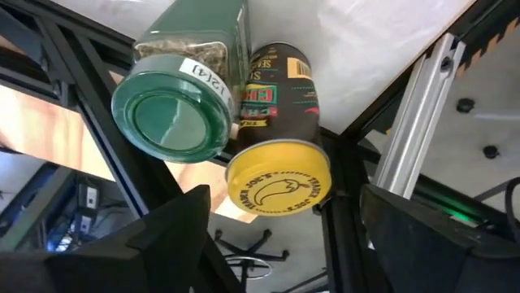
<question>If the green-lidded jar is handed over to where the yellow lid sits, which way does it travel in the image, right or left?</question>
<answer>right</answer>
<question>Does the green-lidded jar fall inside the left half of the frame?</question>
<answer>yes</answer>
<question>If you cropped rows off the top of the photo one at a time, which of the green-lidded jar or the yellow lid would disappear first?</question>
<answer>the green-lidded jar</answer>
